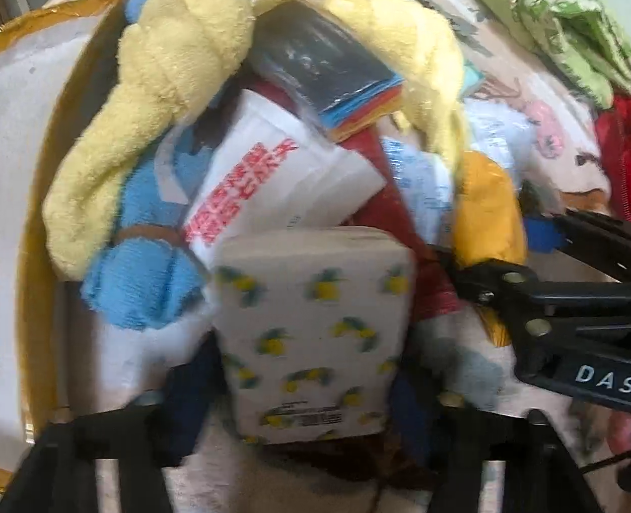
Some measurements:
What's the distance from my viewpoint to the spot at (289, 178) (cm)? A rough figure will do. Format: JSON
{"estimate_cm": 11}
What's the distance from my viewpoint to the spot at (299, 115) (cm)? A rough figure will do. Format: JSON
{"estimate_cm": 11}
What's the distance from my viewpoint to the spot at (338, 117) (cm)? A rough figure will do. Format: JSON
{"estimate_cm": 10}
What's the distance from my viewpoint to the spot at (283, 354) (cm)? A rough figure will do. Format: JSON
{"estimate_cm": 9}
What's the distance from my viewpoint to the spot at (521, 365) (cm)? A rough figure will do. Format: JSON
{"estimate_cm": 7}
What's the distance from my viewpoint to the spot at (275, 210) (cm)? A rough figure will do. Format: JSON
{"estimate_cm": 10}
